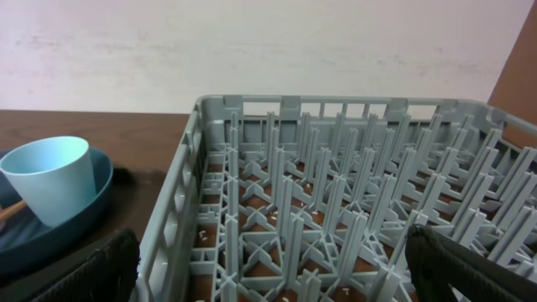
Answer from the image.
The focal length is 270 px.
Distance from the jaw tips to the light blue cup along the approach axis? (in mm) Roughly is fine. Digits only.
152
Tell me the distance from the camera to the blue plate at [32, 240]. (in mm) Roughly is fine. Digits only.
236
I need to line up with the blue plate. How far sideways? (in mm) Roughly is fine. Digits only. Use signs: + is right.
-205
